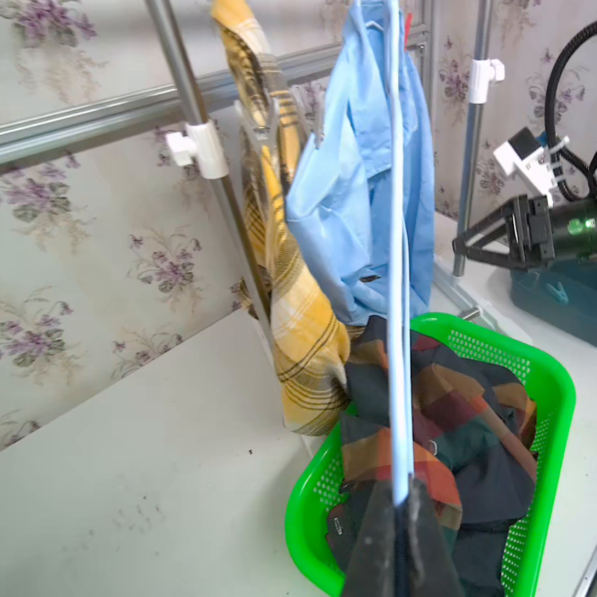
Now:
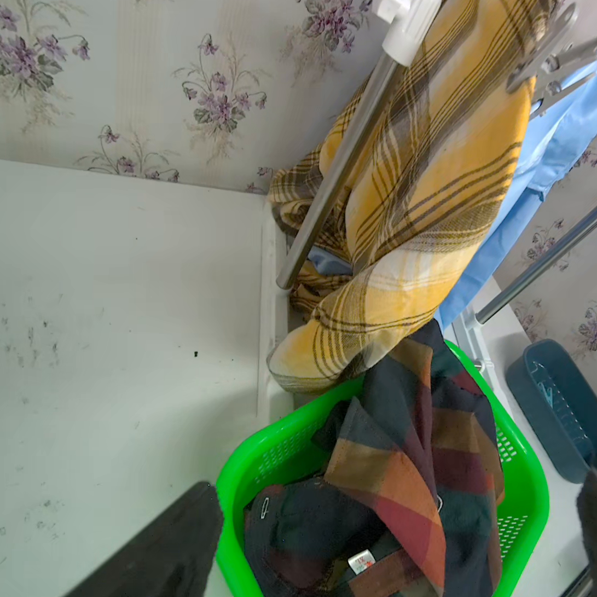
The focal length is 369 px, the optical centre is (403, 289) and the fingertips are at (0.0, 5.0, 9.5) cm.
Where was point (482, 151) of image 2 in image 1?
[269, 211]
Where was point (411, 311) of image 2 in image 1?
[315, 335]
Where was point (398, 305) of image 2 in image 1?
[301, 338]
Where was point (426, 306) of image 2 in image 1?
[321, 324]
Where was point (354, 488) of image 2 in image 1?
[361, 474]
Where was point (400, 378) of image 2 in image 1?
[370, 375]
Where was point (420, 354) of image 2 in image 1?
[374, 349]
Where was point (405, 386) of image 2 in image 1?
[376, 377]
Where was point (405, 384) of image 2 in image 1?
[376, 377]
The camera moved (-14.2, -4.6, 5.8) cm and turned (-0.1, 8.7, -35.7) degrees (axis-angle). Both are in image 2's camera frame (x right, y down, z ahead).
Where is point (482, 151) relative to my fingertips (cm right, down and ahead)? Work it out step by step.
Same point in image 1: (269, 211)
Lens distortion: small
Without the rotation = (269, 211) rotated by (0.1, -8.7, 35.7) degrees = (282, 121)
Parallax in x = 282 - 482 = -200 px
Pixels from centre = 282 - 403 = -121 px
Depth = (focal length * move right - pixels from centre * move ahead) / parallax = (369 * (-14.2) - (-121) * 5.8) / (-200) = (-5239.8 - (-701.8)) / (-200) = -4538 / (-200) = 22.7 cm
Right of the camera ≈ 4.9 cm
Down from the camera ≈ -7.9 cm
Offset = (right, down, depth) - fingertips = (4.9, -7.9, 22.7) - (0.0, 5.0, 9.5) = (4.9, -12.9, 13.2) cm
Would closing now pinch that exact spot? no
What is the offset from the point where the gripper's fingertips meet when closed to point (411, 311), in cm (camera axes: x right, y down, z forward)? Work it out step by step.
Same point in image 1: (315, 335)
Lens distortion: small
Without the rotation = (315, 335) rotated by (0.1, -8.7, 35.7) degrees = (246, 256)
Parallax in x = 246 - 411 = -165 px
Pixels from centre = 246 - 403 = -157 px
Depth = (focal length * move right - pixels from centre * move ahead) / parallax = (369 * (-14.2) - (-157) * 5.8) / (-165) = (-5239.8 - (-910.6)) / (-165) = -4329.2 / (-165) = 26.2 cm
Right of the camera = (x - centre x) * depth / focal length = (411 - 403) * 26.2 / 369 = 0.6 cm
Down from the camera = (y - centre y) * depth / focal length = (311 - 289) * 26.2 / 369 = 1.6 cm
Offset = (right, down, depth) - fingertips = (0.6, 1.6, 26.2) - (0.0, 5.0, 9.5) = (0.6, -3.4, 16.7) cm
Would closing now pinch that exact spot? no
